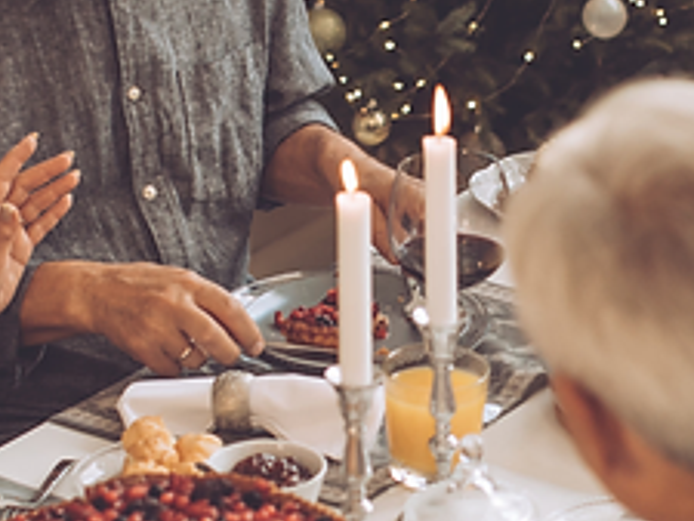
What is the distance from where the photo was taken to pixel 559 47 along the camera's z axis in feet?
12.4

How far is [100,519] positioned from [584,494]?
468 millimetres

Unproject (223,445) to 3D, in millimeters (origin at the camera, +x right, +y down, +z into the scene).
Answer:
(-111, 168, 1908)

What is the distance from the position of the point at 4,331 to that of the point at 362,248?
76cm

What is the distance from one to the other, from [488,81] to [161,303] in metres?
1.72

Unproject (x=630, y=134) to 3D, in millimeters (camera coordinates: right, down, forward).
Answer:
(141, -63, 1031)

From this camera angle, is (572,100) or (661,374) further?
(572,100)

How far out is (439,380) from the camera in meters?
1.80

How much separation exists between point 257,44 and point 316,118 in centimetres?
12

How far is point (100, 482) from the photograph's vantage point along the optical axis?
1736 millimetres

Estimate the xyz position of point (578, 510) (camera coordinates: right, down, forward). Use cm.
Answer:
(19, 21, 172)

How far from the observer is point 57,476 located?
185 cm

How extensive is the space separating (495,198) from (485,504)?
63cm

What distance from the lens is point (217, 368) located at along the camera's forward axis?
82.3 inches

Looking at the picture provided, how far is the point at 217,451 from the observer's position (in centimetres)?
185

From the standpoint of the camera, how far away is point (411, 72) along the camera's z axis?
12.0ft

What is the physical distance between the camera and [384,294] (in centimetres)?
216

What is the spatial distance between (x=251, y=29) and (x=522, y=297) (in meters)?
1.55

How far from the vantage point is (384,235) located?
2.04 m
